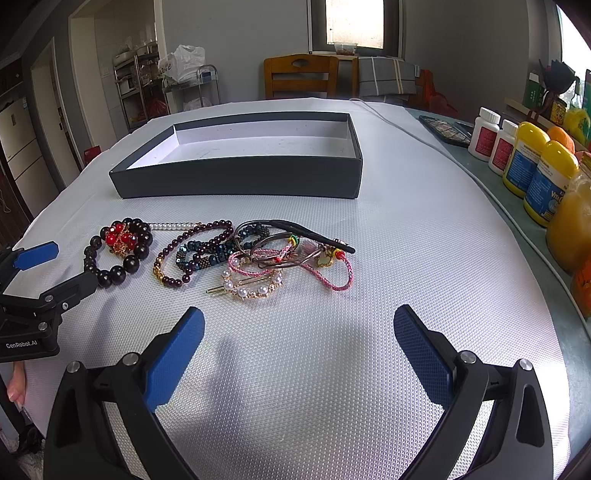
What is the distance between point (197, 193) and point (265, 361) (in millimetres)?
184

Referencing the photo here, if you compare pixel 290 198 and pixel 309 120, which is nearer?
pixel 290 198

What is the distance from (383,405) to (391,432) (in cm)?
1.6

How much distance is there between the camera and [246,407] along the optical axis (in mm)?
94

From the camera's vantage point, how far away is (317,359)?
11.2 cm

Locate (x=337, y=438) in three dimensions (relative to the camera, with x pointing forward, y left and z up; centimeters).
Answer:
(8.0, -1.9, -9.3)

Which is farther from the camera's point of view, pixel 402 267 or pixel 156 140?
pixel 156 140

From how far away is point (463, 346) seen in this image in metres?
0.11

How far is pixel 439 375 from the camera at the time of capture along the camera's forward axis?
60 mm

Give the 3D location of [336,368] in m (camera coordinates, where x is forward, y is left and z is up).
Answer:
(0.108, -0.021, -0.067)

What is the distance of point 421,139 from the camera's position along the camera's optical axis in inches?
13.46

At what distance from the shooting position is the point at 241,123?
329mm

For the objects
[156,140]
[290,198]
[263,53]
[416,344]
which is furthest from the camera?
[263,53]

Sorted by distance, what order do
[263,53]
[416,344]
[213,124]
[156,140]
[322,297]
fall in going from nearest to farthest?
[416,344] → [322,297] → [156,140] → [213,124] → [263,53]

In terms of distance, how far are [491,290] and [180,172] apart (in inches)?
11.65

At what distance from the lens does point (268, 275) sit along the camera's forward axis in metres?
0.15

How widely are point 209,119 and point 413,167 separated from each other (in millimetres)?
312

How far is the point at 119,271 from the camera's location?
0.478 feet

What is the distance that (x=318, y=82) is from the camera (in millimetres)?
1031

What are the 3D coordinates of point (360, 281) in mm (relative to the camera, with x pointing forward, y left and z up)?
(148, -43, -27)

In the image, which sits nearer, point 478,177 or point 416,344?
point 416,344

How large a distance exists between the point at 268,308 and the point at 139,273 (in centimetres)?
11.2

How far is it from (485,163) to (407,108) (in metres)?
0.33
